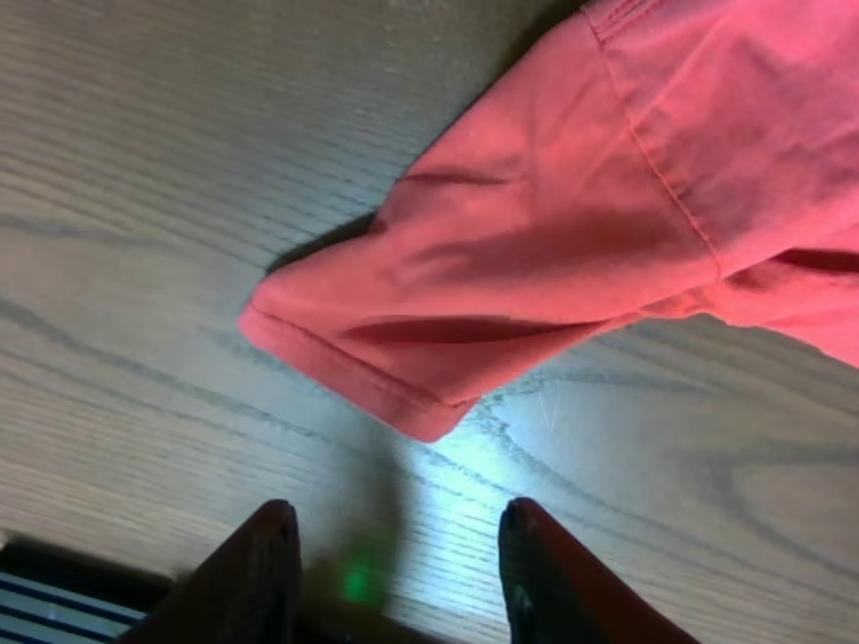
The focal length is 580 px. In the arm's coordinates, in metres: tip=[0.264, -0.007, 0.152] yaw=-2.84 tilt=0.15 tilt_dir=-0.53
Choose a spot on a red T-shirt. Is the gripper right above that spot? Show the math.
Red T-shirt: pixel (707, 161)
Spot straight below the gripper: (435, 286)
Gap right in the picture ≈ 0.098 m
Gap up in the picture ≈ 0.049 m
Picture right, in the arm's axes = (cos(yaw), sin(yaw)) = (cos(-2.84), sin(-2.84)) = (-0.955, -0.297)
Picture up, in the arm's axes = (-sin(yaw), cos(yaw)) = (0.297, -0.955)
Move = gap right · picture right + gap up · picture up = 0.098 · (-0.955, -0.297) + 0.049 · (0.297, -0.955) = (-0.079, -0.076) m
Goal = tip + move = (0.264, -0.007) + (-0.079, -0.076) = (0.185, -0.083) m
Distance to move = √((-0.079)² + (-0.076)²) = 0.110 m
Lined up (within 0.02 m)? 0.110 ≥ 0.02, so no
